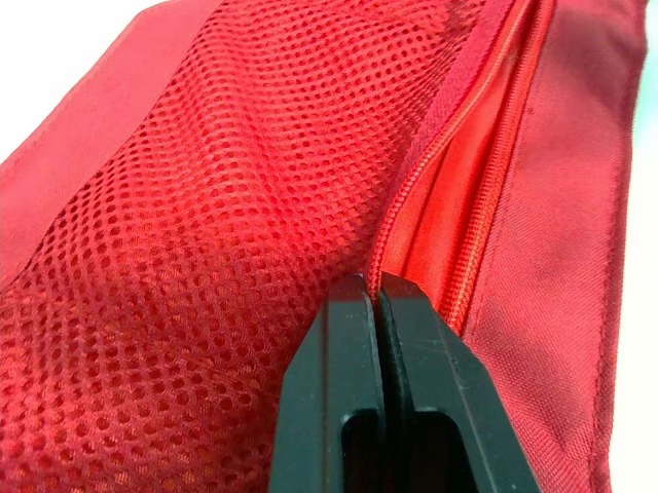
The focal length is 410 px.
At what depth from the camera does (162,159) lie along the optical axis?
11.5cm

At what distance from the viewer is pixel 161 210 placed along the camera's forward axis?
0.342 feet

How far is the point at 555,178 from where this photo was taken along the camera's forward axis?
11.4 centimetres

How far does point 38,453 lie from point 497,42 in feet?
0.51

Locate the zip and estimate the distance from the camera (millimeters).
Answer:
(487, 197), 106 millimeters

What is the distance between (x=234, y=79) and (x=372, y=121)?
0.152 ft

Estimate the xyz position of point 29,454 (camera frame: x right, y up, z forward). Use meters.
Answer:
(-0.058, -0.040, 0.078)

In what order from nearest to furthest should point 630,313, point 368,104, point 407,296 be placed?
point 407,296 < point 630,313 < point 368,104

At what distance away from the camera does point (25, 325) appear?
0.10 m

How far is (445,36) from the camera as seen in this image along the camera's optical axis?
0.432 ft

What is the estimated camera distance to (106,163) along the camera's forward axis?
11.9cm

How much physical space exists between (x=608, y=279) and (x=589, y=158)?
39 millimetres

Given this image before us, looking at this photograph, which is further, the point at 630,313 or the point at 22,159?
the point at 22,159

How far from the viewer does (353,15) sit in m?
0.14

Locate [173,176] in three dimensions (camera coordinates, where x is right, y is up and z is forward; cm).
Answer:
(-4.3, 2.0, 11.1)

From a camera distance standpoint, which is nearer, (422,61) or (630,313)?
(630,313)

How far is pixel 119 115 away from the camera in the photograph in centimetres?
13.1
